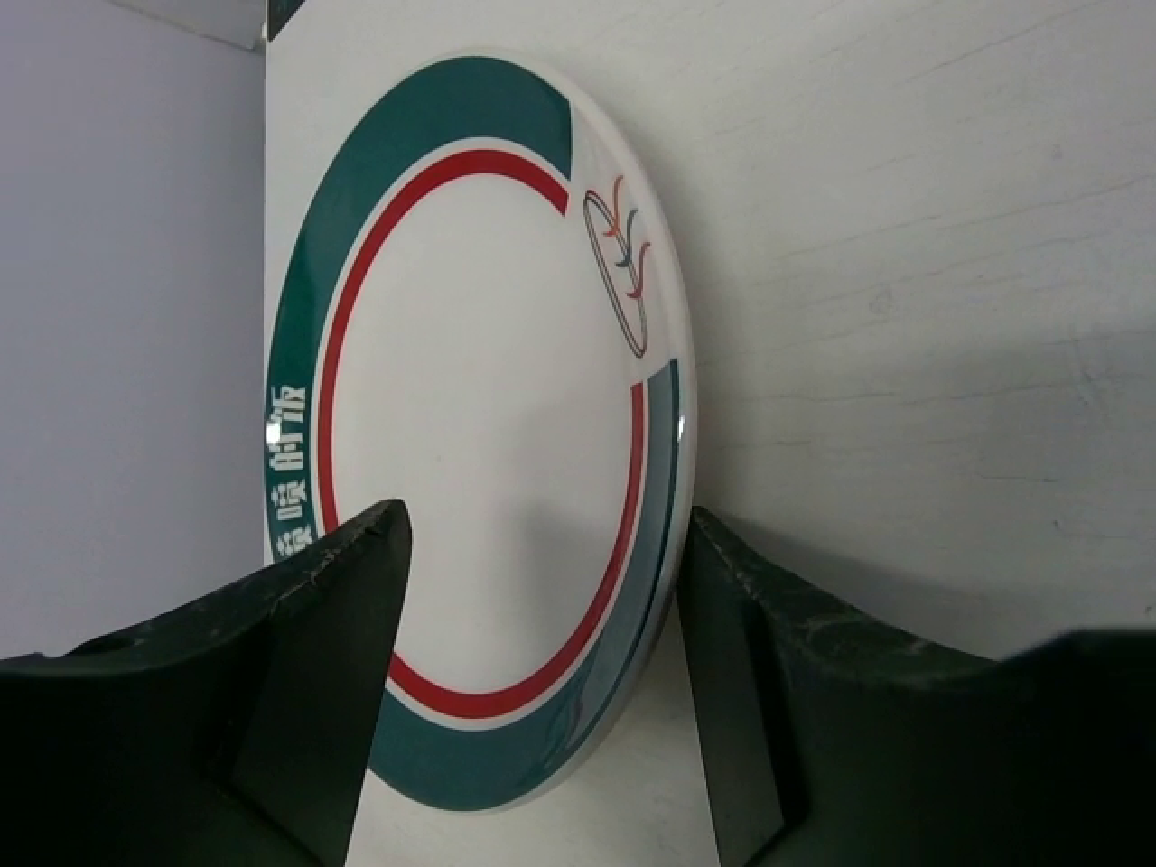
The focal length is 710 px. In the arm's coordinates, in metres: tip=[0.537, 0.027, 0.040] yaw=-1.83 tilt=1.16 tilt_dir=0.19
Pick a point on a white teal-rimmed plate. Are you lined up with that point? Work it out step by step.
White teal-rimmed plate: at (483, 360)
Spot straight below the gripper: (610, 518)
Offset right in the image ≈ -0.047 m
Offset up in the image ≈ 0.043 m
Image right, in the arm's axes = (cos(yaw), sin(yaw)) = (cos(-1.83), sin(-1.83)) = (-0.256, -0.967)
Image up, in the arm's axes = (-sin(yaw), cos(yaw)) = (0.967, -0.256)
Move = offset right · image right + offset up · image up = -0.047 · (-0.256, -0.967) + 0.043 · (0.967, -0.256) = (0.054, 0.034) m
Target = tip + move = (0.537, 0.027) + (0.054, 0.034) = (0.591, 0.061) m
Length of the move = √(0.054² + 0.034²) = 0.064 m
Lined up (within 0.02 m)? 0.064 ≥ 0.02, so no
